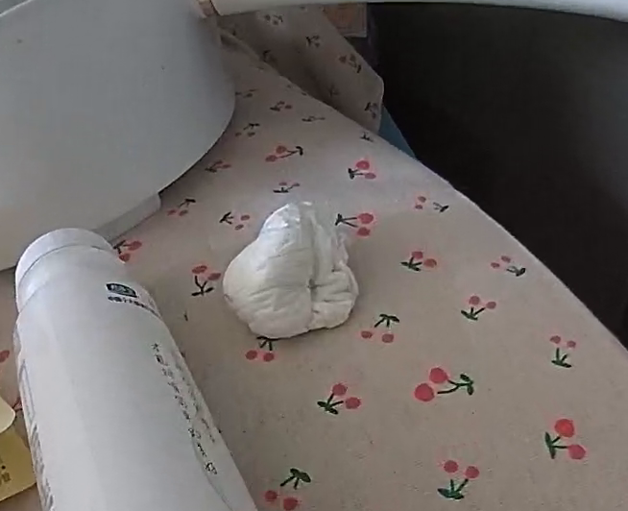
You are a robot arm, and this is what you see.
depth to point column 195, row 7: 9.3 in.
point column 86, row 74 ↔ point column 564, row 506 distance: 8.3 in.
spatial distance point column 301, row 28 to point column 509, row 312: 13.4 in.
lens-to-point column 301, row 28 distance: 18.0 in.
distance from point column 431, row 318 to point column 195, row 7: 6.2 in.
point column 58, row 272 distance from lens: 6.8 in.
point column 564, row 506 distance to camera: 5.4 in.
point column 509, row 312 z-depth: 7.5 in.
